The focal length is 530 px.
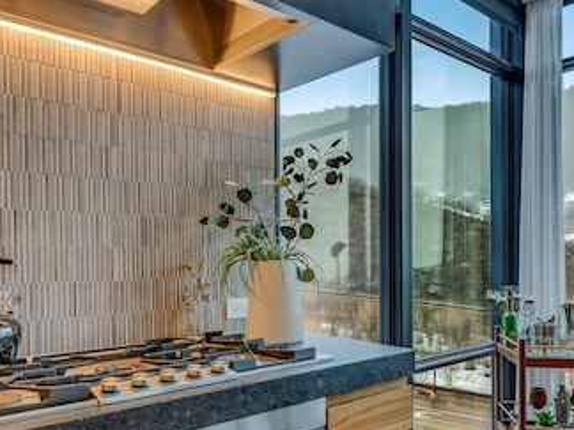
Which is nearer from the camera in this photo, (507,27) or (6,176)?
(6,176)

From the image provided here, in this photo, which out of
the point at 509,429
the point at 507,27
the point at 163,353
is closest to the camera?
the point at 163,353

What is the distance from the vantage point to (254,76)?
6.65 feet

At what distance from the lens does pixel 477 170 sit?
3.48m

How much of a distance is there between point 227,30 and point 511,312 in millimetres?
2342

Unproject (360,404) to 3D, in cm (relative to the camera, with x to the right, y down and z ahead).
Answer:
(20, 52, 140)

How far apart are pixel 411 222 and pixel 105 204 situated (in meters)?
1.67

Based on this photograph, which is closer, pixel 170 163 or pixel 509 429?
pixel 170 163

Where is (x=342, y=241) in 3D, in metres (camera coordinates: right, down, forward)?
(0.28, 0.14, 2.63)

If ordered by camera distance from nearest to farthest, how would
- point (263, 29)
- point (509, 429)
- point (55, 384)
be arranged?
1. point (55, 384)
2. point (263, 29)
3. point (509, 429)

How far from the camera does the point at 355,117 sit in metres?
2.73

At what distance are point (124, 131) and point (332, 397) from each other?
1.07 meters

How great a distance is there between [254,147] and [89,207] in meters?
0.70

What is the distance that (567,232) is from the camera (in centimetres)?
352

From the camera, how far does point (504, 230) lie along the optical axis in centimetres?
362

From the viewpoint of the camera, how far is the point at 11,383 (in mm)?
1092

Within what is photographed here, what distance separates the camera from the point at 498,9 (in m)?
3.49

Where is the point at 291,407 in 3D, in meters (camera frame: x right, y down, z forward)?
(0.01, 0.47, 1.23)

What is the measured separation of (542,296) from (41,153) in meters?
3.06

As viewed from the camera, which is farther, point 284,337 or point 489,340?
point 489,340

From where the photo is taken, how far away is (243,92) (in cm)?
208

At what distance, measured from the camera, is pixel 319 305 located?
2.47m

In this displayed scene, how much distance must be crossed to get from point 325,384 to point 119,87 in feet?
3.77
